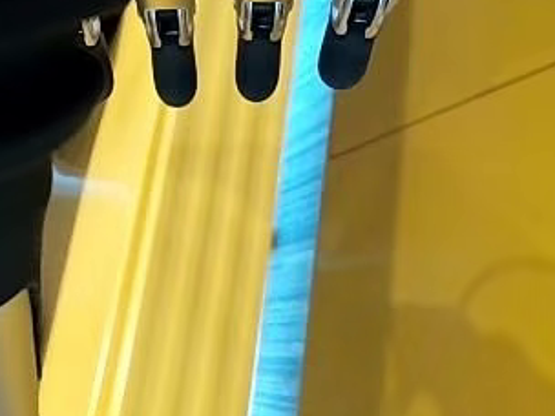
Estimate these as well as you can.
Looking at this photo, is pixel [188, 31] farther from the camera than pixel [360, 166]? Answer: No
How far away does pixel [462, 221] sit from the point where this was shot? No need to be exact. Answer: 40 centimeters
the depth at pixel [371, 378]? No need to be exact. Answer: 45 centimeters
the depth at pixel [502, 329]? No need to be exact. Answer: 36 centimeters
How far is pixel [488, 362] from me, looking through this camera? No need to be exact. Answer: 36 centimeters
